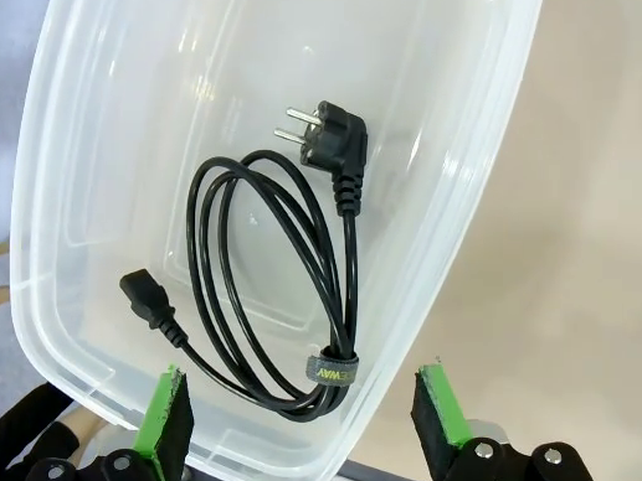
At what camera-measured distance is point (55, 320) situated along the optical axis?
0.244 m

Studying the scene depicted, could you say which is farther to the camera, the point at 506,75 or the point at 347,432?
the point at 347,432

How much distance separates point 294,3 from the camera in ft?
0.835

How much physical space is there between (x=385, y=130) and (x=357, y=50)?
5.3 cm

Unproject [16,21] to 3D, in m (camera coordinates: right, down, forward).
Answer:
(-1.117, -0.842, 1.264)

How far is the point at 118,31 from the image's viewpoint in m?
0.215

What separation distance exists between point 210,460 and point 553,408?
24.5 centimetres

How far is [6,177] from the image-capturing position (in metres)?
1.422

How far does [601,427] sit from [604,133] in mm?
221

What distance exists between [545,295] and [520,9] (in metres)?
0.192

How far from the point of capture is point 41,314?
0.234m

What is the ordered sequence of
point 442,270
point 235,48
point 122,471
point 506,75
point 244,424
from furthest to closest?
point 235,48 → point 244,424 → point 442,270 → point 506,75 → point 122,471

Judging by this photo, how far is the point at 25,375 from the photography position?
1694 mm

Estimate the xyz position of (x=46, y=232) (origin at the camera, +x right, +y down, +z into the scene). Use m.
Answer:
(-0.157, -0.007, 0.226)

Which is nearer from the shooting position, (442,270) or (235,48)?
(442,270)

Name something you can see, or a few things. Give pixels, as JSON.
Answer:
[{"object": "binned cable", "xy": [338, 295]}]

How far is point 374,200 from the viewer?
0.275 meters

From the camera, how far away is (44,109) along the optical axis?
0.638 ft
